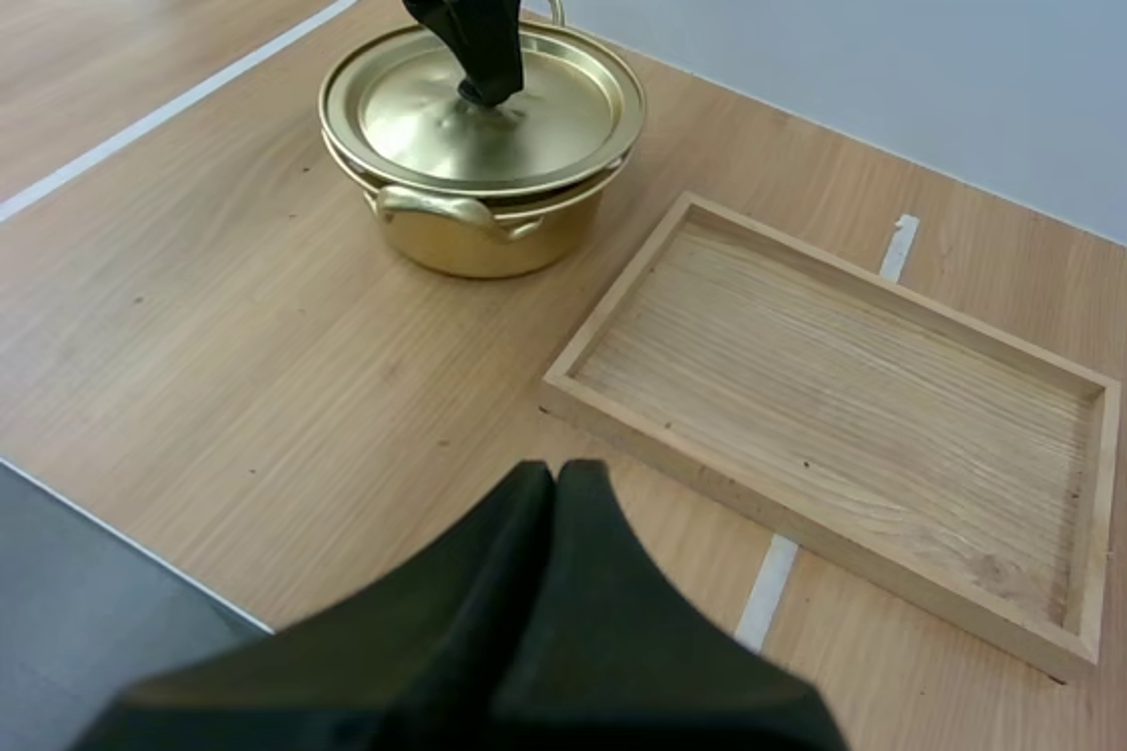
Query: If the robot picked up the wooden tray at (927,448), which way would it have to carry it in the image to reach the lid, down or up?
A: up B: down
Result: A
Query: Versus the wooden tray at (927,448), is the lid further right or further left in the image?
A: right B: left
Result: B
